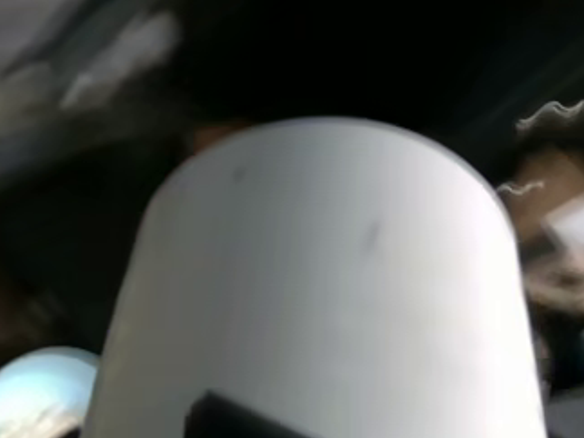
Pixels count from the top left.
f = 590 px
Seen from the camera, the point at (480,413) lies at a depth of 6.8 centimeters.
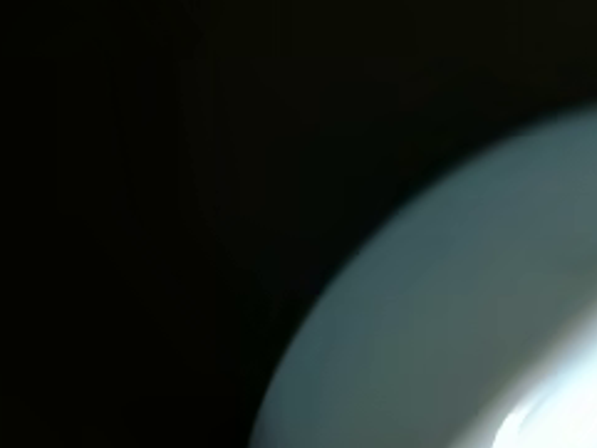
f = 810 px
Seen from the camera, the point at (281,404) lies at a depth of 9.7 centimeters.
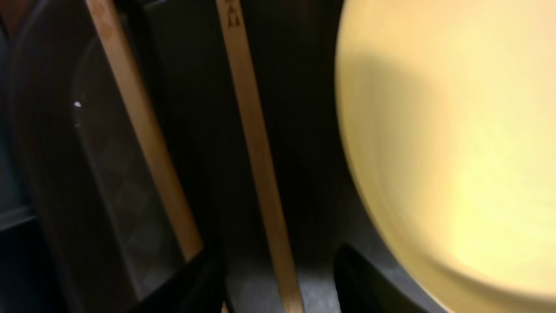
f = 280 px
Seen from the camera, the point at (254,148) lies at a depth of 9.6 centimeters.
